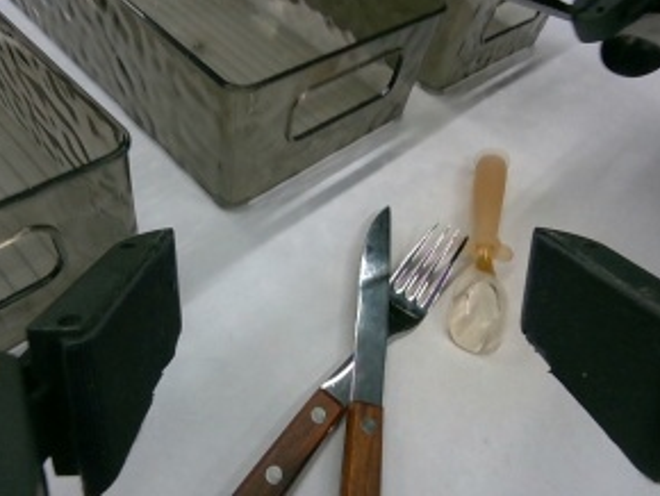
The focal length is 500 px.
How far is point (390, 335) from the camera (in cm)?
22.2
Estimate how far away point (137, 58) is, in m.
0.242
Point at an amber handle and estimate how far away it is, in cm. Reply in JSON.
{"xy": [283, 463], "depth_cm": 17.5}
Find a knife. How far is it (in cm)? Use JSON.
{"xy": [365, 410], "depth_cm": 19.1}
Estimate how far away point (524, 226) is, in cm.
28.2
